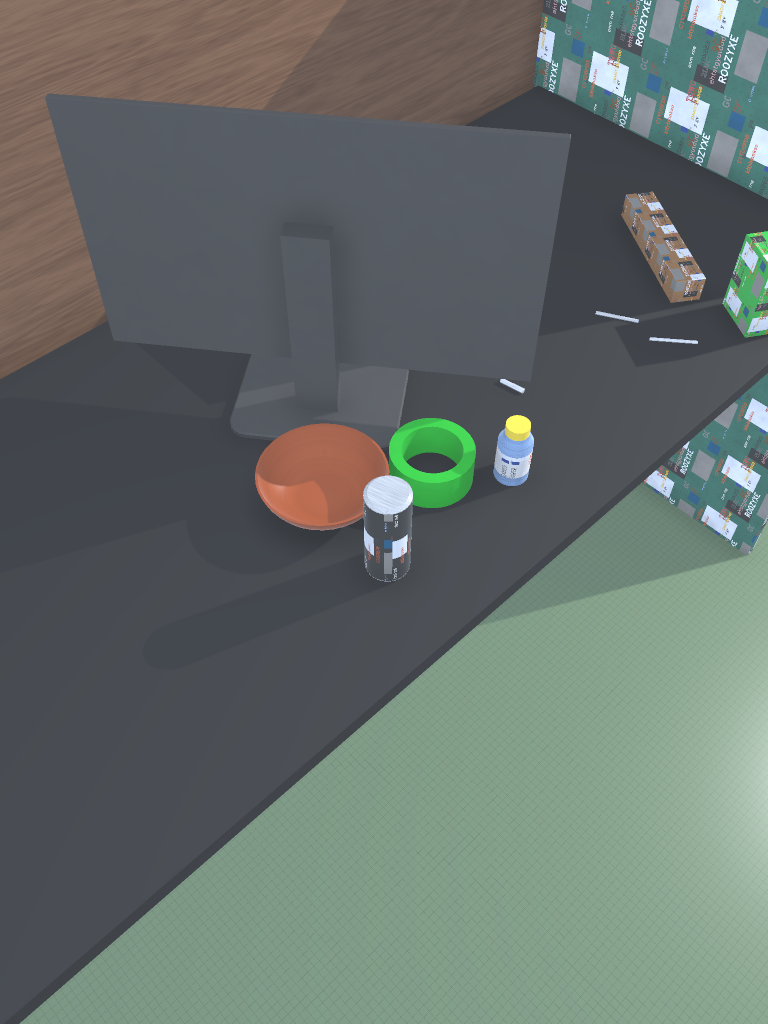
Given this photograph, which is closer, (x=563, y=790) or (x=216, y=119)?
(x=216, y=119)

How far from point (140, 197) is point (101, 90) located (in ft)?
0.707

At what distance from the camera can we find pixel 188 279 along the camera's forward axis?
3.882ft

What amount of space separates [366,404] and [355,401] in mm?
16

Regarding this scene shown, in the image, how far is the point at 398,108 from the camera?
63.37 inches

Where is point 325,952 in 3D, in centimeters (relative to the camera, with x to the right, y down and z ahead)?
(-9.6, 72.1, 161.2)

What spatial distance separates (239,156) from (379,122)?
158 mm

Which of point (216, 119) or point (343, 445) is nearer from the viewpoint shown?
point (216, 119)

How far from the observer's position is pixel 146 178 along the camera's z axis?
3.540 ft

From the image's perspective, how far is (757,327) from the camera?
4.537ft

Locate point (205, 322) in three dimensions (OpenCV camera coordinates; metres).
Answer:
(-0.224, -0.238, 1.234)

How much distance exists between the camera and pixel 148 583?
113.5 cm

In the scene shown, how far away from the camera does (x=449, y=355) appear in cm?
122.1

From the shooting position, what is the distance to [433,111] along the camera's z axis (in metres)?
1.676

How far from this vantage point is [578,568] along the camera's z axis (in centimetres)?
208.5

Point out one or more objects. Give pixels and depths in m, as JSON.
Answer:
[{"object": "box", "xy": [663, 247], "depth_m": 1.458}, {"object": "monitor", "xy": [316, 247], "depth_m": 1.087}]

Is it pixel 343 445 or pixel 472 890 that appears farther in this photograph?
pixel 472 890

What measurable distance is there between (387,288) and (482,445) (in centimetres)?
24.4
